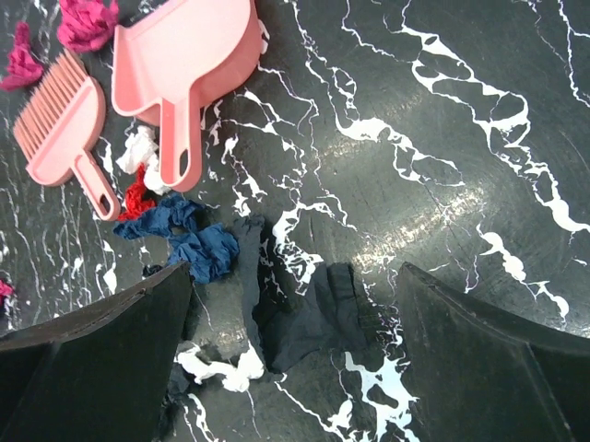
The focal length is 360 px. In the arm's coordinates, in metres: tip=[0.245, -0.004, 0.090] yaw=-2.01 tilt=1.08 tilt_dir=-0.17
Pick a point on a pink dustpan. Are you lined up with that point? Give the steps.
Pink dustpan: at (194, 50)
Going straight down, the gripper lands at: (349, 275)
Gap right in the picture ≈ -0.128 m
Gap up in the picture ≈ 0.183 m
Picture right, in the arm's axes = (cos(yaw), sin(yaw)) = (cos(-2.01), sin(-2.01)) = (-0.425, -0.905)
Picture up, in the arm's axes = (-sin(yaw), cos(yaw)) = (0.905, -0.425)
Move = gap right × picture right + gap up × picture up = -0.128 × (-0.425, -0.905) + 0.183 × (0.905, -0.425) = (0.220, 0.038) m
New position = tip + move = (0.245, -0.004) + (0.220, 0.038) = (0.465, 0.034) m
Distance to move = √(0.220² + 0.038²) = 0.223 m
Lined up (within 0.02 m)? 0.223 ≥ 0.02, so no
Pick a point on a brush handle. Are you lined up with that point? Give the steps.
Brush handle: at (97, 188)
Going straight down, the gripper lands at: (349, 275)
Gap right in the picture ≈ -0.233 m
Gap up in the picture ≈ 0.077 m
Picture right, in the arm's axes = (cos(yaw), sin(yaw)) = (cos(-2.01), sin(-2.01)) = (-0.425, -0.905)
Picture up, in the arm's axes = (-sin(yaw), cos(yaw)) = (0.905, -0.425)
Move = gap right × picture right + gap up × picture up = -0.233 × (-0.425, -0.905) + 0.077 × (0.905, -0.425) = (0.169, 0.178) m
New position = tip + move = (0.245, -0.004) + (0.169, 0.178) = (0.414, 0.174) m
Distance to move = √(0.169² + 0.178²) = 0.245 m
Lined up (within 0.02 m)? 0.245 ≥ 0.02, so no
